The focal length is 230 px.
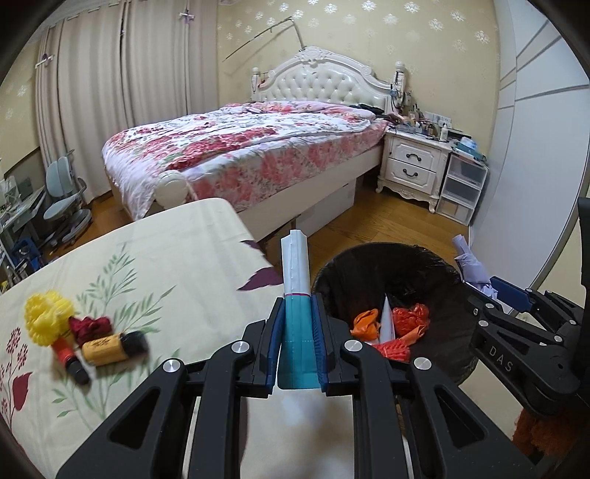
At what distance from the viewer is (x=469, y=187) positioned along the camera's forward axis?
4.354 ft

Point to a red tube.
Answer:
(66,356)

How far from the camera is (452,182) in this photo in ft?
4.623

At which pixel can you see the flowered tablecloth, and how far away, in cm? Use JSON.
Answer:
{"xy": [166, 258], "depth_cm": 25.0}

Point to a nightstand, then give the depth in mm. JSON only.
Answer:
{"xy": [417, 166], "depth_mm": 1487}

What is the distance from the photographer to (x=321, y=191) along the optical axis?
1.156 meters

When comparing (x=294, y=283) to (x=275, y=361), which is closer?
(x=275, y=361)

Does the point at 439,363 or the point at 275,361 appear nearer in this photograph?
the point at 275,361

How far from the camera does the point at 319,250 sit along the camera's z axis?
1253 mm

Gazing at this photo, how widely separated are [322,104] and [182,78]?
2.031 meters

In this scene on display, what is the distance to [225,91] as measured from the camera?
104.34 inches

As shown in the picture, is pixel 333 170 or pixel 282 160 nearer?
pixel 282 160

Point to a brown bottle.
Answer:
(110,344)

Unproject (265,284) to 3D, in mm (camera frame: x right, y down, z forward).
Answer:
(-31, 37, 227)

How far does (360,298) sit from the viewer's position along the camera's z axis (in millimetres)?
374

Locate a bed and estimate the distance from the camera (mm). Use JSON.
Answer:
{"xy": [239, 151], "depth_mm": 689}

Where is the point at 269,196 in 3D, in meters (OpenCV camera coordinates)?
(-0.103, -0.196, 0.856)

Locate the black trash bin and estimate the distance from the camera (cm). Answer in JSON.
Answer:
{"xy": [435, 272], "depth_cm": 35.2}

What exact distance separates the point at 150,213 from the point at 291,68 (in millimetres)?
2440

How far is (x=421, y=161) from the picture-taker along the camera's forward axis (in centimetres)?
144.6

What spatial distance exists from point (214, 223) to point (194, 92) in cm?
310.9

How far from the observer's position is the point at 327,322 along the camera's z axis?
0.303ft

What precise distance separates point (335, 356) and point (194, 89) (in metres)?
3.379
